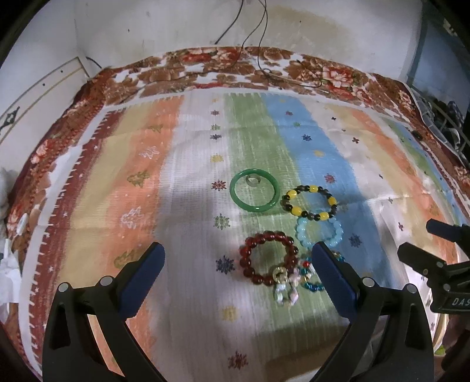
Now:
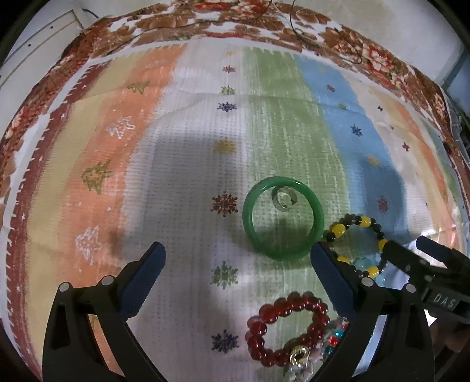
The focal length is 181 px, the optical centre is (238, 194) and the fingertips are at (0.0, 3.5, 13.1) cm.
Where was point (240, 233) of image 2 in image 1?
[229, 199]
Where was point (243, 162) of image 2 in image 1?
[227, 165]
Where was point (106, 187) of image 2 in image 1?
[146, 184]
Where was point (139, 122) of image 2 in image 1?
[161, 149]
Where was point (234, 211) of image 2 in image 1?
[224, 188]
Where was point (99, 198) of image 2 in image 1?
[141, 190]
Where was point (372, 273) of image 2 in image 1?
[323, 215]
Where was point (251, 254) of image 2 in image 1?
[237, 210]
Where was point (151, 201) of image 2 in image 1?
[176, 188]
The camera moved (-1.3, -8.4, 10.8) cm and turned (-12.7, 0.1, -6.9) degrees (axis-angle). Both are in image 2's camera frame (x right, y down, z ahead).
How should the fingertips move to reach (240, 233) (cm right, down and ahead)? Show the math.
In image 1: (229, 199)
Lens distortion: small
Without the rotation = (229, 199) rotated by (12.7, -0.1, 6.9) degrees = (230, 157)
Parallax in y = 157 − 233 = -76 px
Pixels from centre = 157 − 194 = -37 px
Depth = (focal length × move down − pixels from centre × move ahead) ÷ parallax = (181 × (-8.4) − (-37) × 10.8) ÷ (-76) = (-1520.4 − (-399.6)) ÷ (-76) = -1120.8 ÷ (-76) = 14.7 cm
Right of the camera = (x − centre x) × depth ÷ focal length = (240 − 238) × 14.7 ÷ 181 = 0.2 cm
Down from the camera = (y − centre y) × depth ÷ focal length = (233 − 194) × 14.7 ÷ 181 = 3.2 cm
Offset = (right, down, depth) − fingertips = (0.2, 3.2, 14.7) − (0.0, 3.5, 13.1) = (0.2, -0.3, 1.6) cm
Would closing now pinch that exact spot? no
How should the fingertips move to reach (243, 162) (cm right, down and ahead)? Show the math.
In image 1: (227, 165)
Lens distortion: small
Without the rotation = (227, 165) rotated by (12.7, -0.1, 6.9) degrees = (232, 120)
Parallax in y = 120 − 162 = -42 px
Pixels from centre = 120 − 194 = -74 px
Depth = (focal length × move down − pixels from centre × move ahead) ÷ parallax = (181 × (-8.4) − (-74) × 10.8) ÷ (-42) = (-1520.4 − (-799.2)) ÷ (-42) = -721.2 ÷ (-42) = 17.2 cm
Right of the camera = (x − centre x) × depth ÷ focal length = (243 − 238) × 17.2 ÷ 181 = 0.5 cm
Down from the camera = (y − centre y) × depth ÷ focal length = (162 − 194) × 17.2 ÷ 181 = -3.0 cm
Offset = (right, down, depth) − fingertips = (0.5, -3.0, 17.2) − (0.0, 3.5, 13.1) = (0.5, -6.5, 4.1) cm
Would closing now pinch that exact spot? no
